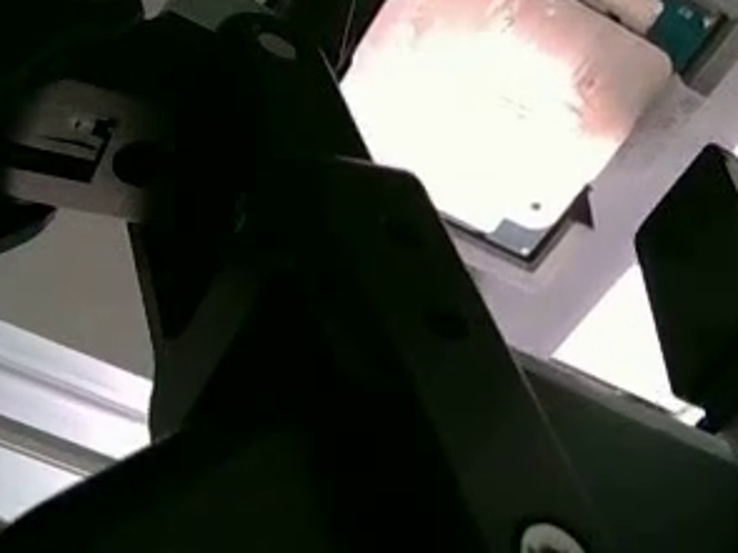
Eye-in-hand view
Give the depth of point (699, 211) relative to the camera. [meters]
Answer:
Roughly 0.142 meters
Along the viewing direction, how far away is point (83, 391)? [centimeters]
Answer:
Roughly 23.2 centimeters
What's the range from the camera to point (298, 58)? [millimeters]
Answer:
Roughly 115 millimeters
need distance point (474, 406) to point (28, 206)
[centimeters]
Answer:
Roughly 5.4 centimeters
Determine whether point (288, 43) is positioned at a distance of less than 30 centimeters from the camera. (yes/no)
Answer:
Yes
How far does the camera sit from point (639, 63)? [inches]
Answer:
Roughly 5.6 inches
